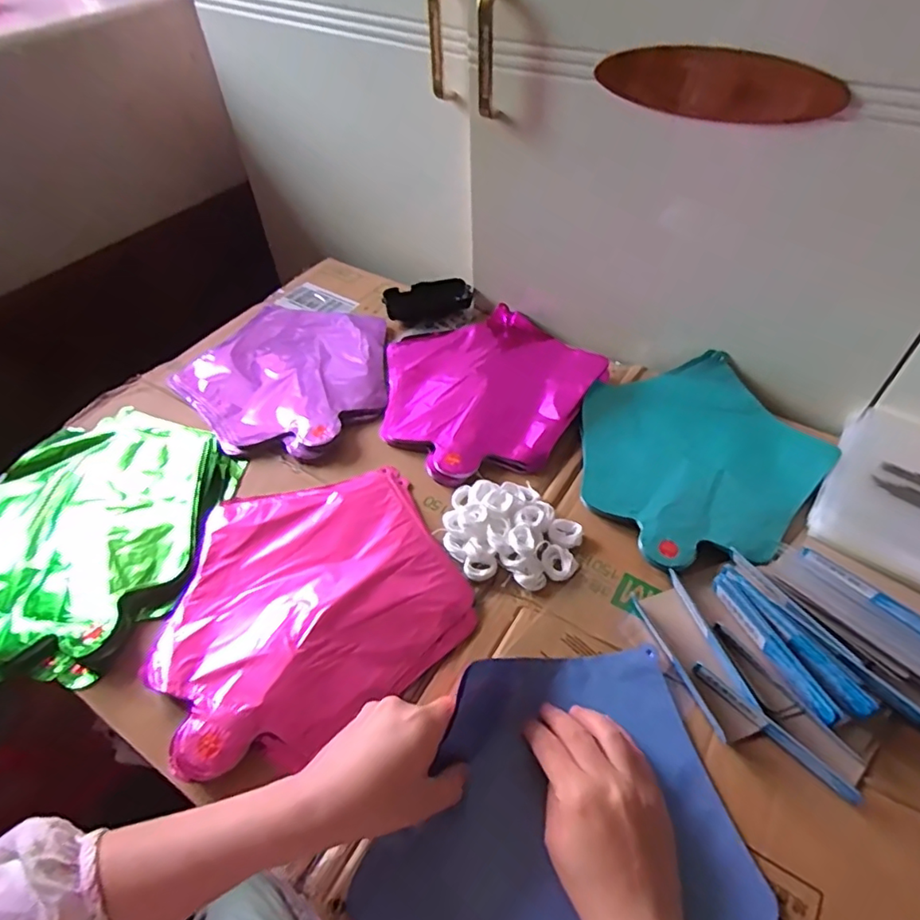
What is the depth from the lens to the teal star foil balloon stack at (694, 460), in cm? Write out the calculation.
Opposite edges: (582, 455), (840, 455)
Real size parallel to the image plane ≈ 24.1 cm
Apparent size = 840 − 582 = 258 px
Focal length ≈ 570 px
Distance = focal length × real size / apparent size = 570 × 24.1 / 258 = 53.2 cm
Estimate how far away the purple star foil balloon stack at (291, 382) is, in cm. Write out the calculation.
Opposite edges: (168, 382), (386, 382)
Real size parallel to the image plane ≈ 24.3 cm
Apparent size = 386 − 168 = 218 px
Distance = focal length × real size / apparent size = 570 × 24.3 / 218 = 63.5 cm
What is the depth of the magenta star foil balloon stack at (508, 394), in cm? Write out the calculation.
Opposite edges: (386, 374), (607, 374)
Real size parallel to the image plane ≈ 23.6 cm
Apparent size = 607 − 386 = 221 px
Distance = focal length × real size / apparent size = 570 × 23.6 / 221 = 60.9 cm
